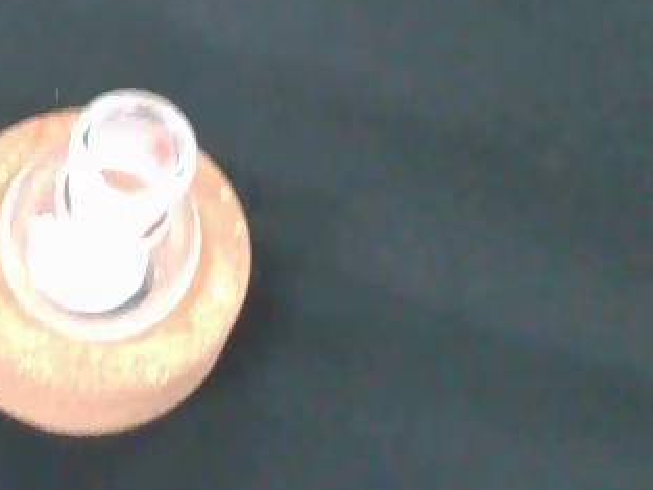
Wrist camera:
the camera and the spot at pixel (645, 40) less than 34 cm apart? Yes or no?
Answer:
no
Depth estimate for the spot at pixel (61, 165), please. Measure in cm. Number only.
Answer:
31.4
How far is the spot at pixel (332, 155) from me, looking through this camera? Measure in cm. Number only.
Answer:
38.3
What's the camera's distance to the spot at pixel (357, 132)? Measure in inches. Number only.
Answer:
15.3
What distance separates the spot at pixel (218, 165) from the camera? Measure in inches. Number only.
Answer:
14.6
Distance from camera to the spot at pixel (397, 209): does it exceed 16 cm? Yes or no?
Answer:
yes
